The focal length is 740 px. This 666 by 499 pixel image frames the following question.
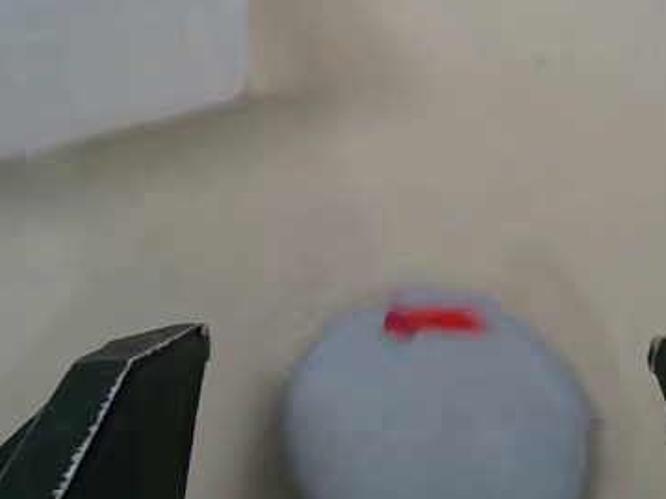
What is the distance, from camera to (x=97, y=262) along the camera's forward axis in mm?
143

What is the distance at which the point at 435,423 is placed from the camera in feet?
0.381

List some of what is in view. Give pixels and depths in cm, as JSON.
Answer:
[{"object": "lid", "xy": [436, 440], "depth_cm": 11.4}]

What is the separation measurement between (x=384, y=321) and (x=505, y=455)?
0.032 meters

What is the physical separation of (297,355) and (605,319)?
5.6 cm

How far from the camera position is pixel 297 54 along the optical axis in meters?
0.180

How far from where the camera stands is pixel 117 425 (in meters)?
0.070

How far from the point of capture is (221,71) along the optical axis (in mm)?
170

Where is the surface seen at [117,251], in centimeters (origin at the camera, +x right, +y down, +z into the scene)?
(-4.2, 0.0, 14.5)

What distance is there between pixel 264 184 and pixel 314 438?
2.37 inches

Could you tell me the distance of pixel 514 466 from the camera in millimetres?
111

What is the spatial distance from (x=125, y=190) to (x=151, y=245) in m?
0.017

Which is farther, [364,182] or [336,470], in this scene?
[364,182]

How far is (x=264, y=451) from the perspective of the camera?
11.4 centimetres

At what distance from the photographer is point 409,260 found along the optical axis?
14.1 cm

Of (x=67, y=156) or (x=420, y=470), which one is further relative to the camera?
(x=67, y=156)

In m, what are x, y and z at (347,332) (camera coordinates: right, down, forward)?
(0.003, 0.015, 0.129)
